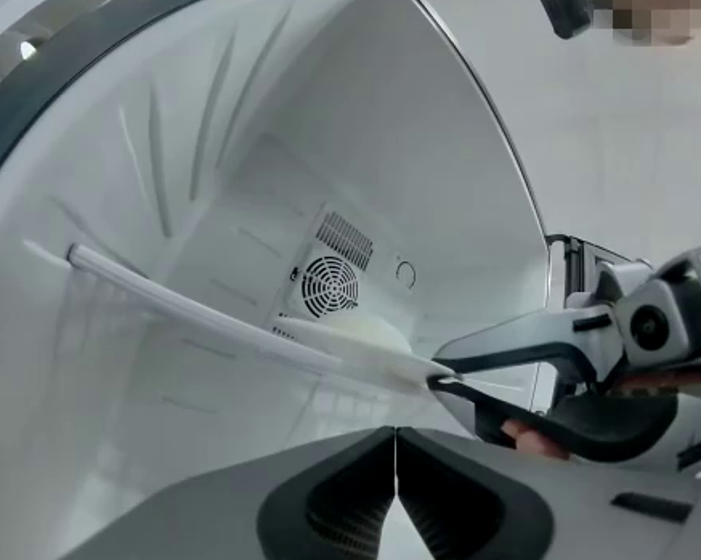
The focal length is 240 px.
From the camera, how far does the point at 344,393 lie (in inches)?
12.02

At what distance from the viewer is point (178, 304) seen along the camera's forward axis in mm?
77

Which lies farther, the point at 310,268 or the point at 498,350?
the point at 310,268

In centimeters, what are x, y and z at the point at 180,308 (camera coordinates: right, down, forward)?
(-5.9, 0.9, 7.7)

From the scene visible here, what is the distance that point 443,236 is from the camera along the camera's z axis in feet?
1.10

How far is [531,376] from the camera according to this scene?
217 millimetres

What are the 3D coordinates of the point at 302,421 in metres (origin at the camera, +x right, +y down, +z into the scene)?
(-0.063, 0.169, 0.265)

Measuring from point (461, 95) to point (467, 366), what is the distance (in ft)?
0.71

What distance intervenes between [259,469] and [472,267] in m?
0.38

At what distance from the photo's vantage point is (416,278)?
0.41m

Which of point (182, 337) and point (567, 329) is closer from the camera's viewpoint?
point (567, 329)

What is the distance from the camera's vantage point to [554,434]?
0.07 meters

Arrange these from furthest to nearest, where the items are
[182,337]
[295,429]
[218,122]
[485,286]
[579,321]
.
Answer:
1. [485,286]
2. [295,429]
3. [182,337]
4. [218,122]
5. [579,321]

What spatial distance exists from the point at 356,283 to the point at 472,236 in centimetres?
17.4

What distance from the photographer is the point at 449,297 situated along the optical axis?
361 millimetres

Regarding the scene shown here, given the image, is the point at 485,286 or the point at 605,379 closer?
the point at 605,379

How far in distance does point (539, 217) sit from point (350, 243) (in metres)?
0.25

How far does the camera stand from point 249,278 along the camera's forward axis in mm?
249

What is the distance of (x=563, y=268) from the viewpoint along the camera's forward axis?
0.25 m

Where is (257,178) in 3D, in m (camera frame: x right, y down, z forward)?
(-0.104, -0.113, 0.263)

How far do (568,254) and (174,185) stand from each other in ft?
1.36

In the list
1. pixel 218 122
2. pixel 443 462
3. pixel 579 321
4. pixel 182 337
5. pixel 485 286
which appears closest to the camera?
pixel 443 462

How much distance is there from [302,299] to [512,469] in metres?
0.26
